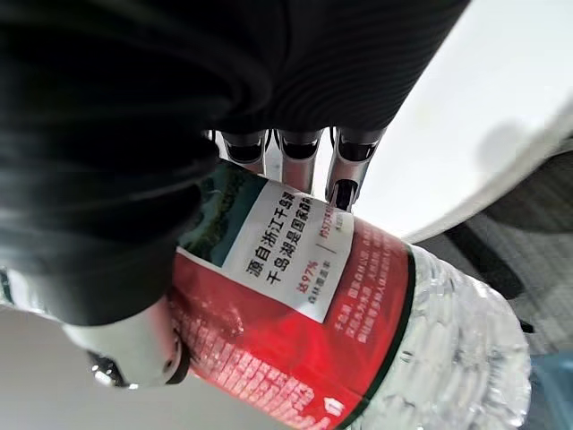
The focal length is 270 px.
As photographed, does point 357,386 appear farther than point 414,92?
No

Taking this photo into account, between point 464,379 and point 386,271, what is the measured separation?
0.119 ft

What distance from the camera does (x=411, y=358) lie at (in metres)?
0.078

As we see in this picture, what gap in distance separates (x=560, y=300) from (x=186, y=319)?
77.8 cm

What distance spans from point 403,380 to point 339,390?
19 mm

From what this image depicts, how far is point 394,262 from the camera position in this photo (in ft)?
0.299

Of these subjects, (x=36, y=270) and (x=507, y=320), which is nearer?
(x=36, y=270)

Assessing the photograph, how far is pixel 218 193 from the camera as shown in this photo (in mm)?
91

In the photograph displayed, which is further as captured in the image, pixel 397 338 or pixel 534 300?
pixel 534 300

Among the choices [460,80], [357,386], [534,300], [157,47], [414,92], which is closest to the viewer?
[157,47]

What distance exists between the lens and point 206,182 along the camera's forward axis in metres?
0.091

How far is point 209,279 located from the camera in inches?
3.25

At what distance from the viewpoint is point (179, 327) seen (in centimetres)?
8.4

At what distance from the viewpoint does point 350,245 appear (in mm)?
92

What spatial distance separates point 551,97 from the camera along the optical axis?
0.141 metres

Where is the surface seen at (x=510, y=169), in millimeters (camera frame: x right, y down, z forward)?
(150, -36, 174)

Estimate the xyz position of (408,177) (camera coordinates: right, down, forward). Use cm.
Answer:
(11.9, -4.4, 24.8)

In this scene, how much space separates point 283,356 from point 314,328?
0.012 meters

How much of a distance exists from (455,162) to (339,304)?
6.98 inches

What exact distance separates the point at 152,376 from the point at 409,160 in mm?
253

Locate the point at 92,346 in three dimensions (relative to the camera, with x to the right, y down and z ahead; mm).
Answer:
(-45, 29, 66)

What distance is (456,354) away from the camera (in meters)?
0.080

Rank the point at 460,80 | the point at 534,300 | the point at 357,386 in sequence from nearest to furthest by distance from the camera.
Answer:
the point at 357,386 → the point at 460,80 → the point at 534,300
